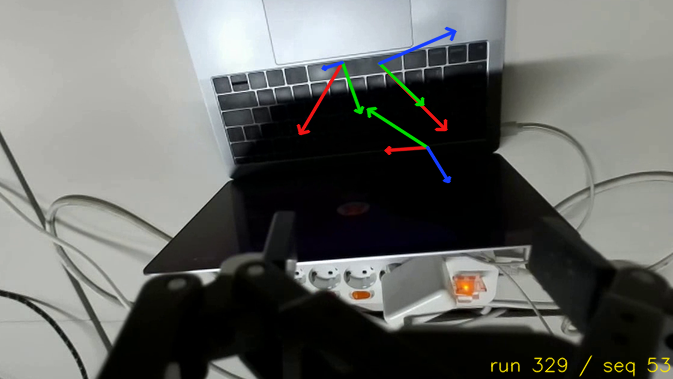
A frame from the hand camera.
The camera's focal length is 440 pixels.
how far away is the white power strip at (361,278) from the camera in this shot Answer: Its depth is about 543 millimeters.
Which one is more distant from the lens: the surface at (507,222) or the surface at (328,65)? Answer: That's the surface at (328,65).
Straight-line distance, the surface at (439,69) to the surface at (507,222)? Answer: Just about 185 millimeters.
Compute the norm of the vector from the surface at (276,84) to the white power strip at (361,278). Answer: Estimated: 253 millimeters.
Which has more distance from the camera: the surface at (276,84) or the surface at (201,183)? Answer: The surface at (201,183) is farther.
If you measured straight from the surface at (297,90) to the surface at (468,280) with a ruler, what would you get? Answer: Around 286 millimeters, point to point.
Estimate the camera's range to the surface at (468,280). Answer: I'd say 507 millimeters.
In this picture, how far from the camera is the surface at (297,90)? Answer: Its depth is about 448 millimeters.
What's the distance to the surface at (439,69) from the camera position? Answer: Maybe 430 millimeters.
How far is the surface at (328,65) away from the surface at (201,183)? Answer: They're about 209 millimeters apart.
